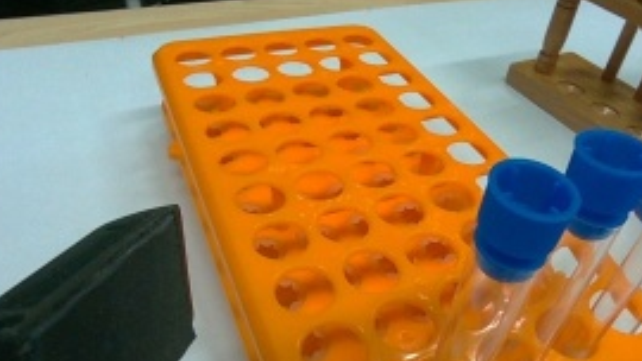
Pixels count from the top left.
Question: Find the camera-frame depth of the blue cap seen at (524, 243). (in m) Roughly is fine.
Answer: 0.09

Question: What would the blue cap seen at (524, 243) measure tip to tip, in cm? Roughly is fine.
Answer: 2

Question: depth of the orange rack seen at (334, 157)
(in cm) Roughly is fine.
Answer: 21

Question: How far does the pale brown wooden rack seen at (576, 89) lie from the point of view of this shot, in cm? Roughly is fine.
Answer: 36

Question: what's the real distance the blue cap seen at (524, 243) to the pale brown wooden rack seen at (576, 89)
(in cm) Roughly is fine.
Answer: 30

